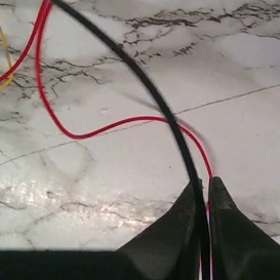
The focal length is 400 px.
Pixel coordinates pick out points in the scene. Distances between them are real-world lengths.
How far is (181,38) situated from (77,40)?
0.053 meters

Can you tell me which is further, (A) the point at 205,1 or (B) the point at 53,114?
(B) the point at 53,114

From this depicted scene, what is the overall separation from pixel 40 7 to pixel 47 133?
65mm

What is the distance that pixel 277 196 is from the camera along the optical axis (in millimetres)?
213

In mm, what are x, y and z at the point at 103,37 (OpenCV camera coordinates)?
(-18, -52, 208)

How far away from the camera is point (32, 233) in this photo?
24.9 cm

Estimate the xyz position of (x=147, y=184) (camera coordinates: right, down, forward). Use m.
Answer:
(0.005, 0.024, 0.226)

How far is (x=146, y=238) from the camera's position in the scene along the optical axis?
9.0 centimetres

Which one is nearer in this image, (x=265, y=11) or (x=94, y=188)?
(x=265, y=11)

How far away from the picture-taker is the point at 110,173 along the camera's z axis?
0.228 m

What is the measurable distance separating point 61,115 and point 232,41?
9.8cm

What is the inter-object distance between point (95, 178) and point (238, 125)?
0.084 meters

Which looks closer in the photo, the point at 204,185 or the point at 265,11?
the point at 265,11

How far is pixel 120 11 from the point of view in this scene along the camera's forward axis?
0.203 metres

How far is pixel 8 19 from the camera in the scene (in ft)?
0.707

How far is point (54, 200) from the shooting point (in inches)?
9.44

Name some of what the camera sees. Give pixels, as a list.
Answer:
- black wire (106, 43)
- red wire (40, 83)

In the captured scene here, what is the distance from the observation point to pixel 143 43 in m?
0.205
